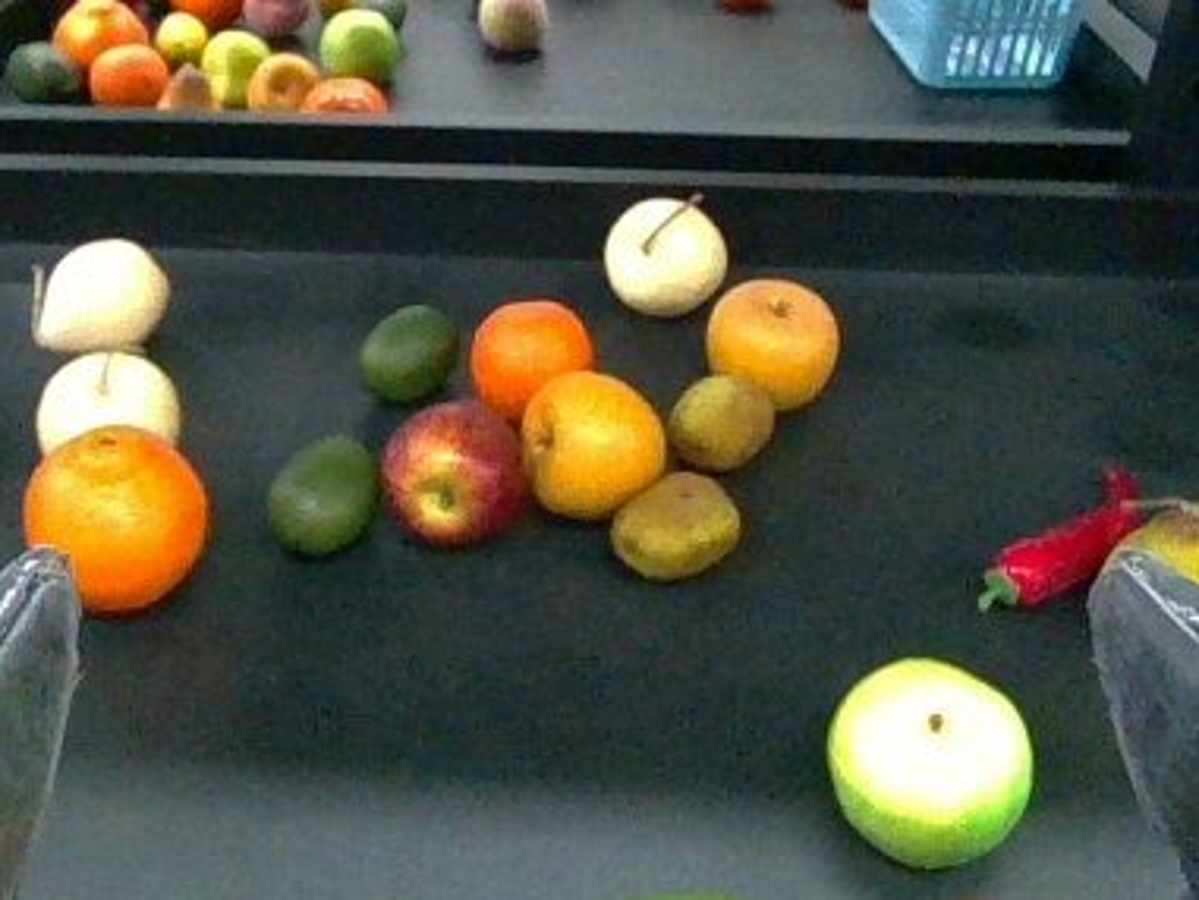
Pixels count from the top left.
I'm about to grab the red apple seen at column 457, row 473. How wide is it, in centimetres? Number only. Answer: 8.0
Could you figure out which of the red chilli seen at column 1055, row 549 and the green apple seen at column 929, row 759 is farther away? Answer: red chilli
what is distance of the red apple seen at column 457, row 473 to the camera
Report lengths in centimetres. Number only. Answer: 69.8
